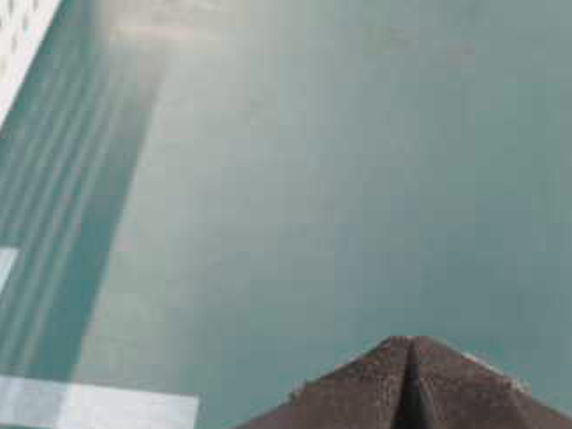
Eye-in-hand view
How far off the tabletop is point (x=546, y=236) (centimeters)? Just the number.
0.0

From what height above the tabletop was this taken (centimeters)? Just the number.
26.2

